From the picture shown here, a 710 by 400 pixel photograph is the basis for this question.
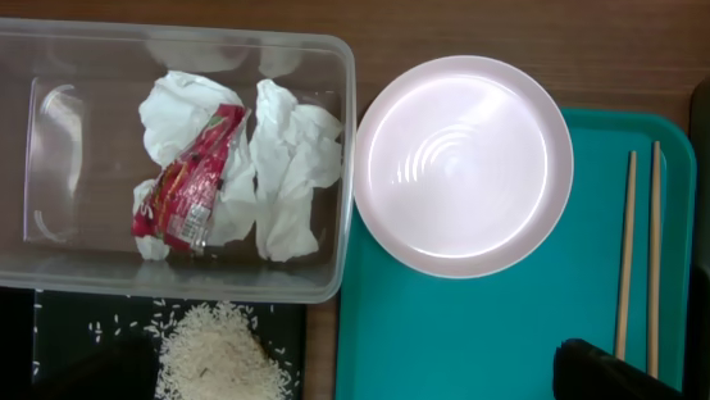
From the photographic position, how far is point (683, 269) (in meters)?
0.363

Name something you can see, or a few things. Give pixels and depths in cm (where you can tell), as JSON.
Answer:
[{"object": "plate", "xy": [462, 166], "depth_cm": 37.2}, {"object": "black tray", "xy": [74, 359]}, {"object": "red-and-white wrapper", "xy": [183, 186], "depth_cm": 34.0}, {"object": "rice", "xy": [221, 380], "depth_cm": 37.4}, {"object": "clear tub", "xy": [87, 117]}, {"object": "teal tray", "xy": [460, 348], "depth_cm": 37.6}]

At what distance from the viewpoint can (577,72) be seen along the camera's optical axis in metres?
0.381

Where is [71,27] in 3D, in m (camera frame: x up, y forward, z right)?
(0.124, 0.300, -0.204)

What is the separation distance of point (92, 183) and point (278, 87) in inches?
7.87

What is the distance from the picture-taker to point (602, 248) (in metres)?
0.375

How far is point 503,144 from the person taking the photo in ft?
1.204

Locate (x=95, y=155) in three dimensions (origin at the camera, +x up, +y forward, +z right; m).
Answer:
(0.041, 0.390, -0.243)

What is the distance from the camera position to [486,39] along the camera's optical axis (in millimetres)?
384

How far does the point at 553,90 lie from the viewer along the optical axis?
15.01 inches

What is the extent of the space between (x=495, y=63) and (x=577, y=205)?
0.149m

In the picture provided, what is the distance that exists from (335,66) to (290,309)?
21.5 centimetres

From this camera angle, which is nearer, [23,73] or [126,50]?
[126,50]

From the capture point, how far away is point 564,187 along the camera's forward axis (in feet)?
1.154

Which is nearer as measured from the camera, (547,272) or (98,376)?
(98,376)

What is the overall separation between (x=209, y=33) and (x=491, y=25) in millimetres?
249

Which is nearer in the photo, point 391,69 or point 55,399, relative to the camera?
point 55,399

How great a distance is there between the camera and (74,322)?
0.384m
